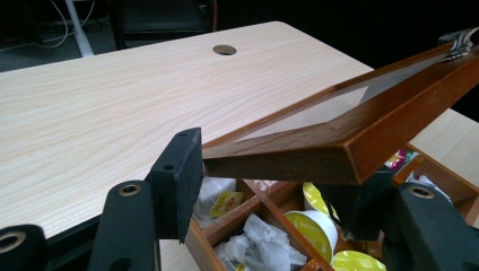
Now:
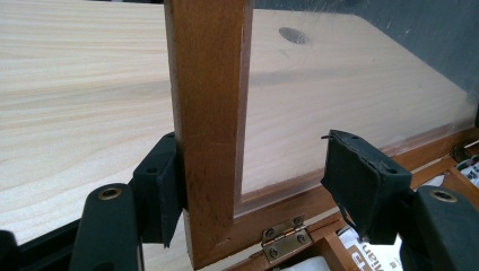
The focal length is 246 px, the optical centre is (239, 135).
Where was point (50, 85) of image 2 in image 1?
[62, 119]
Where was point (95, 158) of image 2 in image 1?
[100, 152]
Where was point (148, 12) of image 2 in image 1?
[115, 58]
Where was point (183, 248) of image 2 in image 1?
hidden
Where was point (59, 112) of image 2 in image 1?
[72, 132]
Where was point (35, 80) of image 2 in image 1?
[53, 118]
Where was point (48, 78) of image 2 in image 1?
[60, 115]
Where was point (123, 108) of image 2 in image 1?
[111, 123]
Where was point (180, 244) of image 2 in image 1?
hidden
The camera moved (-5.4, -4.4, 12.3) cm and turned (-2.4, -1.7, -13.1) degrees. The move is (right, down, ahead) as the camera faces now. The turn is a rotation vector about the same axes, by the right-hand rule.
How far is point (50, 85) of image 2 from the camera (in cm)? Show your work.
Same point in image 1: (62, 119)
Lens distortion: small
With the camera's turn undone = (62, 119) rotated by (2.4, 1.7, 13.1) degrees = (81, 71)
Disparity in x = 81 - 50 = 31 px
Pixels from centre = 81 - 239 = -158 px
Depth = (focal length · move right - pixels from centre · move ahead) / disparity = (246 · (-5.4) - (-158) · 12.3) / 31 = (-1328.4 - (-1943.4)) / 31 = 615 / 31 = 19.8 cm
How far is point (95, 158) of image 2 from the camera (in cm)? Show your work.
Same point in image 1: (100, 152)
Lens distortion: small
With the camera's turn undone = (100, 152) rotated by (2.4, 1.7, 13.1) degrees = (110, 111)
Disparity in y = 111 - 158 = -47 px
Pixels from centre = 111 - 135 = -24 px
Depth = (focal length · move down - pixels from centre · move ahead) / disparity = (246 · (-4.4) - (-24) · 12.3) / (-47) = (-1082.4 - (-295.2)) / (-47) = -787.2 / (-47) = 16.7 cm
